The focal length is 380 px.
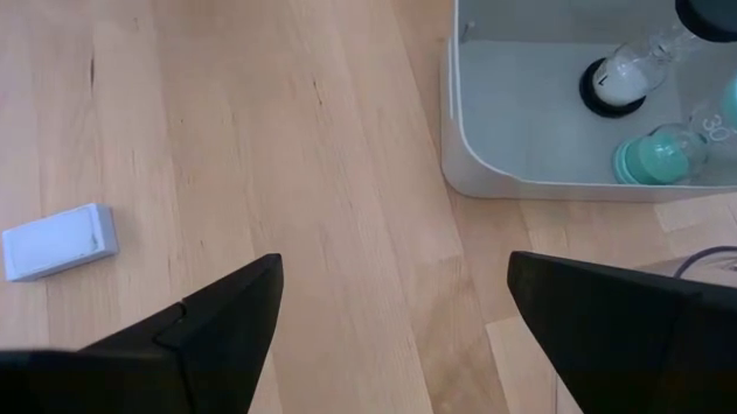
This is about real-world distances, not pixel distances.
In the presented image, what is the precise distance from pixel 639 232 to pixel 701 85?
111 millimetres

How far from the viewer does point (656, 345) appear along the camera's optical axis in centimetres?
6.1

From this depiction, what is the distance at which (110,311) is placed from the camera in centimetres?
25.1

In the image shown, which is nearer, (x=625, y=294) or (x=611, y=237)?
(x=625, y=294)

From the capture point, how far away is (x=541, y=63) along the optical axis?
290 mm

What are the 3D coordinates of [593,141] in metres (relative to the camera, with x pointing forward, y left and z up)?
(0.278, -0.165, 0.048)

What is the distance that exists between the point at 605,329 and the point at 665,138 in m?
0.233

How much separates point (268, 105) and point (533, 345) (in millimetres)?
250

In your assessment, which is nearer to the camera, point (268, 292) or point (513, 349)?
point (268, 292)

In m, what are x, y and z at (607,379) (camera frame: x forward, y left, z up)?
(0.073, -0.046, -0.033)

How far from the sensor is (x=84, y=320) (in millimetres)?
249

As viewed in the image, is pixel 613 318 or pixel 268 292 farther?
pixel 268 292

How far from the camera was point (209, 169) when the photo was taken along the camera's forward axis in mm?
272

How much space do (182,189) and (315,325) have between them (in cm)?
13.4

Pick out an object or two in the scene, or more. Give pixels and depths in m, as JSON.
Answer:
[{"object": "white block", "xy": [60, 241], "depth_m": 0.244}]

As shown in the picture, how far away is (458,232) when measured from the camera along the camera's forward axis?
265 millimetres

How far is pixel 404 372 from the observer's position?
24.6 centimetres

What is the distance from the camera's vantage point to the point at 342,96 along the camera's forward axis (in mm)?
285
